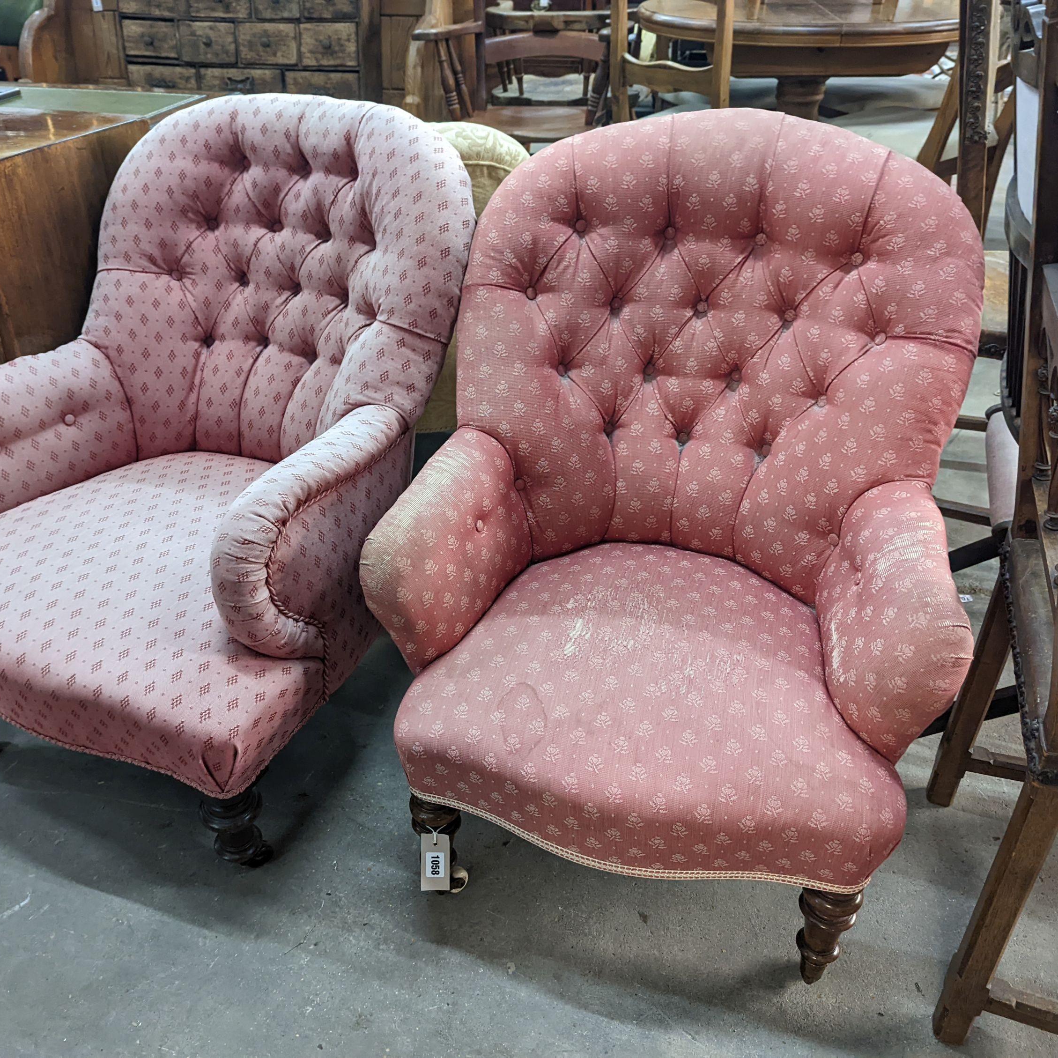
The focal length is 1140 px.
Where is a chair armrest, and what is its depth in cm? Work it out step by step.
Position in the image: (892, 617)
Opposite edges: (892, 482), (892, 760)
Span in the image = 760 - 482 = 278 px
Physical span ~ 27.2 cm
Distance from the camera = focal length * physical span / span in the image = 1140 * 27.2 / 278 = 111.5 cm
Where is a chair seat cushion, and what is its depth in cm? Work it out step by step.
Position in the image: (654, 725)
Opposite edges: (430, 666), (902, 793)
Span in the image = sqrt((902 - 430)**2 + (793 - 666)**2) = 489 px
Physical span ~ 49.3 cm
Distance from the camera = focal length * physical span / span in the image = 1140 * 49.3 / 489 = 114.9 cm
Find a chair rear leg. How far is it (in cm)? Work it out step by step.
Position in the image: (972, 701)
Opposite edges: (936, 802), (1003, 595)
Span in the image = sqrt((1003 - 936)**2 + (802 - 595)**2) = 218 px
Physical span ~ 26.1 cm
Distance from the camera = focal length * physical span / span in the image = 1140 * 26.1 / 218 = 136.5 cm
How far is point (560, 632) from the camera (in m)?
1.258
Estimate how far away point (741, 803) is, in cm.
107.6
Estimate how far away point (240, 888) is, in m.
1.360
